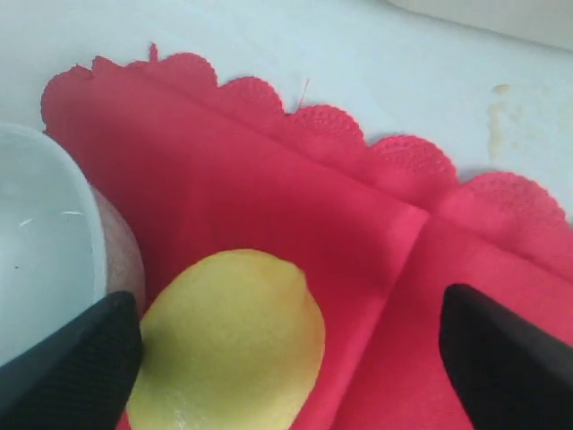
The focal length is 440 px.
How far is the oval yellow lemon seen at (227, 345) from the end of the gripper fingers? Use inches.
0.7
